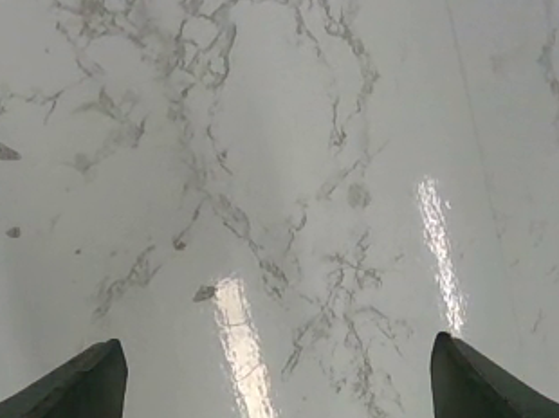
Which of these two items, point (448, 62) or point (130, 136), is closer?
point (130, 136)

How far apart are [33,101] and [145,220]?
0.07m

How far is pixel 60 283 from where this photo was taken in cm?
30.1

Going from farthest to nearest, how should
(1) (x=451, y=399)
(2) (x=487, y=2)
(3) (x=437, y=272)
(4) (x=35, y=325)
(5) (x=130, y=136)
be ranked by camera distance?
1. (2) (x=487, y=2)
2. (3) (x=437, y=272)
3. (5) (x=130, y=136)
4. (4) (x=35, y=325)
5. (1) (x=451, y=399)

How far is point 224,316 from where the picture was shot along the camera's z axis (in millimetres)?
325

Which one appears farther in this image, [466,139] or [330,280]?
[466,139]

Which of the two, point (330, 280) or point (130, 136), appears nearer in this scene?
point (130, 136)

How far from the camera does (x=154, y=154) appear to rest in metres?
0.32

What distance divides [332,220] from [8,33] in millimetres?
169

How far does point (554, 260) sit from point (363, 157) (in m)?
0.13

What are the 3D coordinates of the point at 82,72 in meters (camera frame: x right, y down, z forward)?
(-0.087, -0.059, 0.315)

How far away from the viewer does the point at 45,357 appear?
0.968 feet

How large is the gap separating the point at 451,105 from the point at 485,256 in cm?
8.3

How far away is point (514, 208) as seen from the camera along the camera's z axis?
0.39m

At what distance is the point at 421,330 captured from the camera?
0.36m

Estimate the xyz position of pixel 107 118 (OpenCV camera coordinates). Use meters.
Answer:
(-0.076, -0.040, 0.317)

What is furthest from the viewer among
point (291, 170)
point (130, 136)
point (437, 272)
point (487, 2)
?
point (487, 2)

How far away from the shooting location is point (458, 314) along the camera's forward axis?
37.1 centimetres

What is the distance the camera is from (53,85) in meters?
0.31

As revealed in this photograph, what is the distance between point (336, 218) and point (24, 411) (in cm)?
26.1

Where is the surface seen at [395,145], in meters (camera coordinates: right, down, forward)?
(0.060, -0.032, 0.368)

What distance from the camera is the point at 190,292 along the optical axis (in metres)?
0.32

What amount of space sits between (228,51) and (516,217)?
0.594ft
